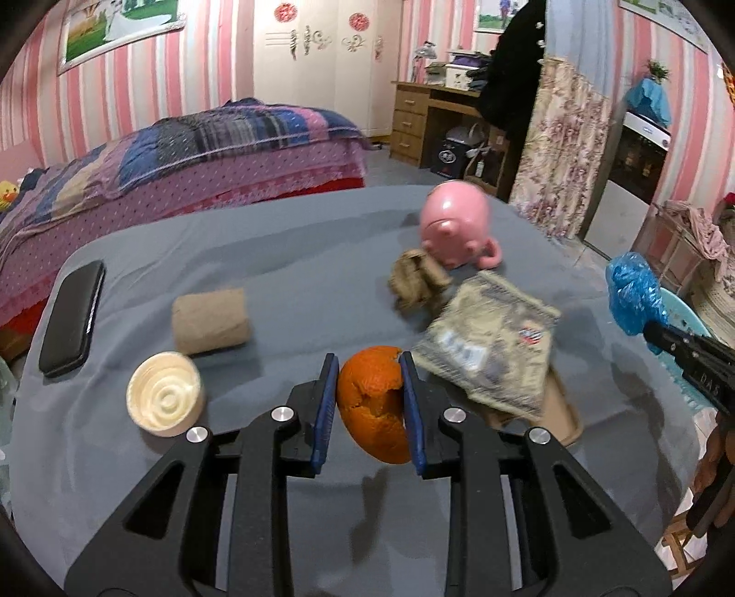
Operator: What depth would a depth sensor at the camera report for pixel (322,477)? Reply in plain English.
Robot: It's 13.4 cm away.
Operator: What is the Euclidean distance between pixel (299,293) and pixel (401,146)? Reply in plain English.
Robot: They're about 240.1 cm apart.
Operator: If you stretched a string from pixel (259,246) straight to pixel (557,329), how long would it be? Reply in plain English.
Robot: That's roughly 30.9 cm.
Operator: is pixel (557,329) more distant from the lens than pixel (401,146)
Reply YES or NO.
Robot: NO
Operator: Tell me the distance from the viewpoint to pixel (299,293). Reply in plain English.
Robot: Approximately 24.2 cm.
